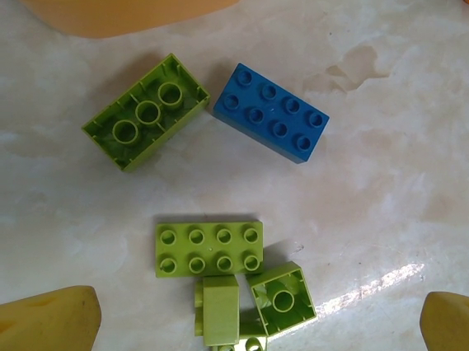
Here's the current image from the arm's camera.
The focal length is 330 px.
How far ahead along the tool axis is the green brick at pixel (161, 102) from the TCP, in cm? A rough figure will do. 11 cm
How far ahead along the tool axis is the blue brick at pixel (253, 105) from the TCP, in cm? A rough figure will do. 12 cm
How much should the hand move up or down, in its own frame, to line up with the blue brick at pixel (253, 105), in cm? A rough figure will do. up 3 cm
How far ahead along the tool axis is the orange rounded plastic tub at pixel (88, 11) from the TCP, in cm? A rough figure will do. 9 cm
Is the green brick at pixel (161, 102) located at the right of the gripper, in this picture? no
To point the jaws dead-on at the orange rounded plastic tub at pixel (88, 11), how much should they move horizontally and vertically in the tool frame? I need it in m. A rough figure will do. left 0.08 m, up 0.08 m
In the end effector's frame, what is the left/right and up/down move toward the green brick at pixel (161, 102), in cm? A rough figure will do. left 5 cm, up 4 cm
